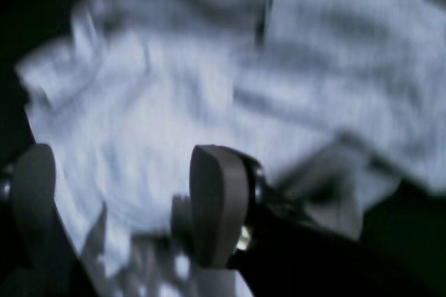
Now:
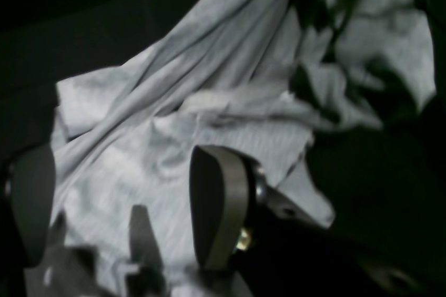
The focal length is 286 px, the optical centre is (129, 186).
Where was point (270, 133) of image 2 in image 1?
[332, 36]
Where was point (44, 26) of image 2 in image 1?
out of view
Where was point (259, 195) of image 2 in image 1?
on the gripper
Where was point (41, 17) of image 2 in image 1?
out of view
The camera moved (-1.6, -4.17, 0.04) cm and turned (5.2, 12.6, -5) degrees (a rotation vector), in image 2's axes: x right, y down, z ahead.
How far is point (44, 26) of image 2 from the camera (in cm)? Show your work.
Match in image 1: out of view, so can't triangulate
Depth ≈ 42.5 cm
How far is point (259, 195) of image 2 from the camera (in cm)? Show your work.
Match in image 1: it moves with the camera, so can't triangulate
Depth ≈ 7.1 cm
